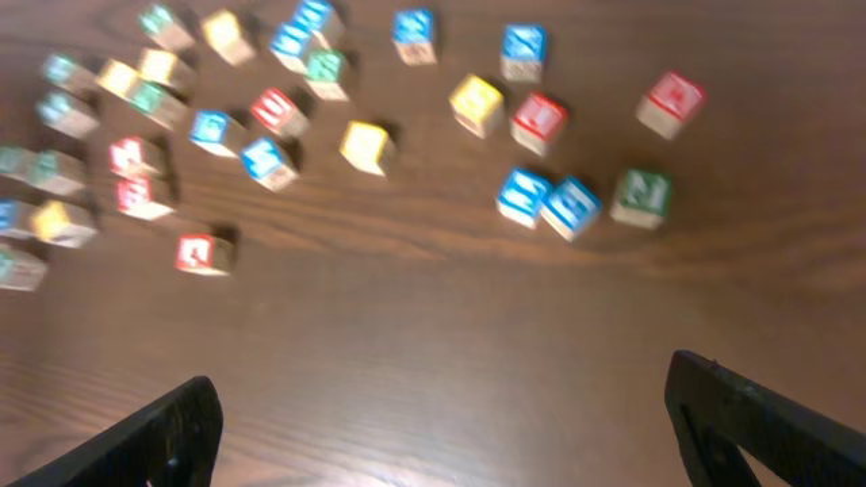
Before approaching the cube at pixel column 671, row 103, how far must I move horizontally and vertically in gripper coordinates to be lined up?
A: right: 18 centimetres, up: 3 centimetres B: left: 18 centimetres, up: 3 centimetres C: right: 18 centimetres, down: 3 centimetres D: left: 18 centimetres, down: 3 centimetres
A
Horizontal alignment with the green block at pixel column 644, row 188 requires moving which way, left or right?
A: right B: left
A
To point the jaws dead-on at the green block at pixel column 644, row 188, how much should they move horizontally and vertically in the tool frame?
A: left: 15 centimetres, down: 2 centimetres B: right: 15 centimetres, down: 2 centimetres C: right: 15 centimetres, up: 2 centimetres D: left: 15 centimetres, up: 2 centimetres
B
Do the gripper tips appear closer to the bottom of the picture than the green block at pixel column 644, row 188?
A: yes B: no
A
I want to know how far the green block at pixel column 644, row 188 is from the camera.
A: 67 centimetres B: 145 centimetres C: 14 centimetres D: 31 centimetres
D
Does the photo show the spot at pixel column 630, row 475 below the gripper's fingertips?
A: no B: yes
B
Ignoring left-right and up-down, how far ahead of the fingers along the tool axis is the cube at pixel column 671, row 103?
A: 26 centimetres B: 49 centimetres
A
